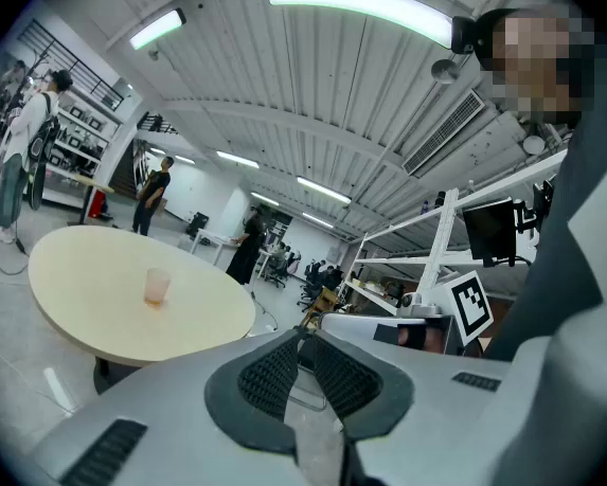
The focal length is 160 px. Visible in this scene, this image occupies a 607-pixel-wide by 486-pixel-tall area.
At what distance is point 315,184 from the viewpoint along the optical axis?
352.6cm

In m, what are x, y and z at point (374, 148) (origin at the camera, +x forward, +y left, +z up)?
(2.132, -1.052, 1.433)

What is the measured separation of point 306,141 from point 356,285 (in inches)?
109.99

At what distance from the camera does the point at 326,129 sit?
220.6 centimetres

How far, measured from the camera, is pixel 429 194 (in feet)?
8.166

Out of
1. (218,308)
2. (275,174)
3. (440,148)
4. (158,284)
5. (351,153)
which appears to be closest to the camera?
(158,284)

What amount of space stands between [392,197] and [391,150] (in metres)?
1.383

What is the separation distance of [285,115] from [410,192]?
265.5 cm

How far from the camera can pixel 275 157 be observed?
12.822 ft

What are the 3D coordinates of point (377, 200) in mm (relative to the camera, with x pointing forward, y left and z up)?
(3733, -1828, 1071)

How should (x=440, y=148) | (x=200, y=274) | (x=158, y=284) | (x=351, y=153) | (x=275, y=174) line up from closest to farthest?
(x=158, y=284), (x=200, y=274), (x=440, y=148), (x=351, y=153), (x=275, y=174)

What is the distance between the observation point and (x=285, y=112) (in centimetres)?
226.4

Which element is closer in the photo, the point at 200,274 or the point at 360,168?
the point at 200,274

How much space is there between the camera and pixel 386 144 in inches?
82.63

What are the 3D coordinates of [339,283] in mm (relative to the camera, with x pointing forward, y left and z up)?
(3758, -876, -976)

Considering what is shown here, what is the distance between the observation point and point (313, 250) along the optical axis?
5441mm

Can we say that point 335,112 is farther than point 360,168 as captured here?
No

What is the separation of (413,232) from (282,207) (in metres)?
4.503

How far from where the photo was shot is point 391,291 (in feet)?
4.929

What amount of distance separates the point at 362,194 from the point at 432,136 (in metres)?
2.492

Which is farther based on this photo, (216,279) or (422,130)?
(422,130)

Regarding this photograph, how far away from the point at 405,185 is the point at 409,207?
770 mm

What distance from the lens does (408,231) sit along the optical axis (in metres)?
1.809
